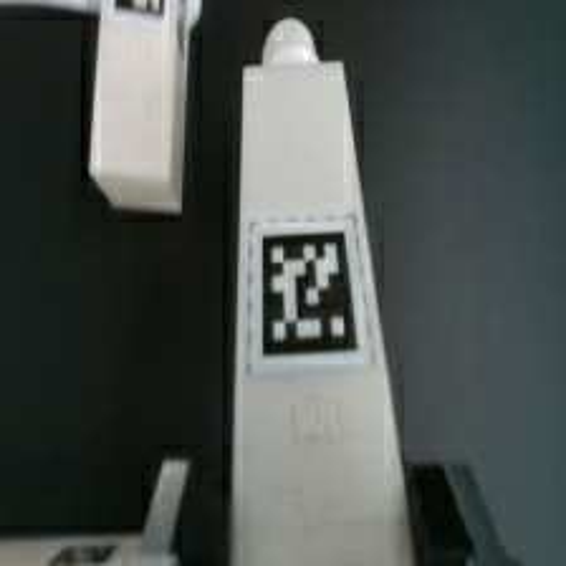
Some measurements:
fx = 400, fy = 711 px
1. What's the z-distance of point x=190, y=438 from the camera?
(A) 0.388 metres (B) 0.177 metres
(B) 0.177 metres
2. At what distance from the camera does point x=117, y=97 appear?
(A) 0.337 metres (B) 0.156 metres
(B) 0.156 metres
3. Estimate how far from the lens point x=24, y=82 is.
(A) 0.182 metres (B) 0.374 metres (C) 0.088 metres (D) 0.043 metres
(A) 0.182 metres
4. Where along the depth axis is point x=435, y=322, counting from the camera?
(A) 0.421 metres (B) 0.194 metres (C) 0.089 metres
(B) 0.194 metres
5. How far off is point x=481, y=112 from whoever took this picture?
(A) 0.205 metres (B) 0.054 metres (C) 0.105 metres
(A) 0.205 metres
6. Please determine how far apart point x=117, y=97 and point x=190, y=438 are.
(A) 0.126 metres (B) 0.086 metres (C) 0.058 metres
(B) 0.086 metres
